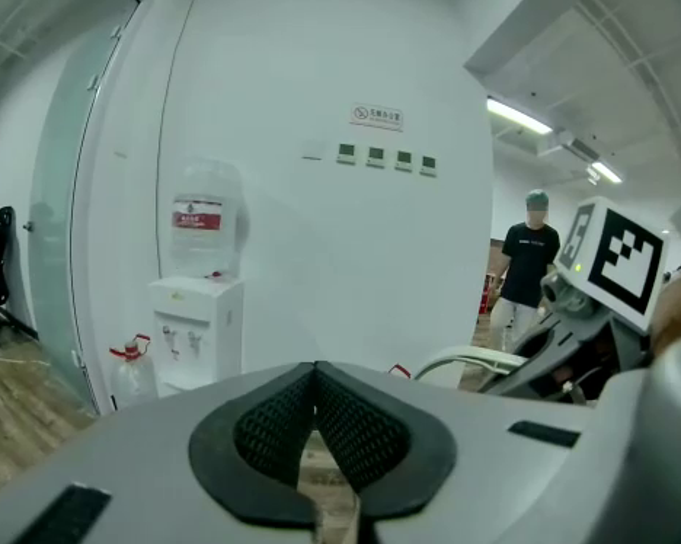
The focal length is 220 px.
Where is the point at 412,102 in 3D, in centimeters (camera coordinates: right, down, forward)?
(38.2, -84.1, 91.7)

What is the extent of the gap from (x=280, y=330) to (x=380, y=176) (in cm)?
86.0

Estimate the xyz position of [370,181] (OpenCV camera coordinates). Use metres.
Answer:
(0.141, -0.411, 0.952)

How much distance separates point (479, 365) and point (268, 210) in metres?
0.94

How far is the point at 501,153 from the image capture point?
3256 millimetres

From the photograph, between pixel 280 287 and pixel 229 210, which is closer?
pixel 229 210

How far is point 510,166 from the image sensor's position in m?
3.33

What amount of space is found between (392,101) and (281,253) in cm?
92.4

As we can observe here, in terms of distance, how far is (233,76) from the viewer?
783 mm

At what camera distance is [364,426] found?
76 mm

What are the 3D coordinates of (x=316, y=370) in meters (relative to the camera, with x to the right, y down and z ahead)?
(-0.011, 0.048, 0.103)

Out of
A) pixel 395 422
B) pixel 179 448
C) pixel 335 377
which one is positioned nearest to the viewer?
pixel 179 448

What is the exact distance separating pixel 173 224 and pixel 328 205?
25.05 inches

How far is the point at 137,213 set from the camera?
0.82 meters

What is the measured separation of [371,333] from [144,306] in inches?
46.92

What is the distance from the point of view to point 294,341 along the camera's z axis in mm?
1015

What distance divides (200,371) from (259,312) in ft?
1.22

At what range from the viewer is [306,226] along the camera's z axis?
37.33 inches

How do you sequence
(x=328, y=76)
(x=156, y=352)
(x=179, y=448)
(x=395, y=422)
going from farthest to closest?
(x=328, y=76) > (x=156, y=352) > (x=395, y=422) > (x=179, y=448)

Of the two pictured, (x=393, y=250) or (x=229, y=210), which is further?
(x=393, y=250)

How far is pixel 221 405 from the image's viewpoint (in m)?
0.07

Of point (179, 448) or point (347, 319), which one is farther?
point (347, 319)

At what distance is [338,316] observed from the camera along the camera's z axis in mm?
1022
